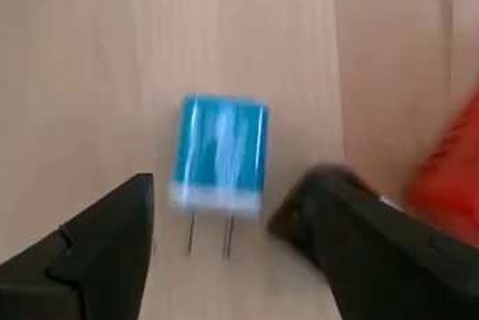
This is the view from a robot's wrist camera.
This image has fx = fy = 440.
hand lateral shift for the small blue block @ (218, 176) ... 0.004 meters left
gripper approach distance the small blue block @ (218, 176) ... 0.023 meters
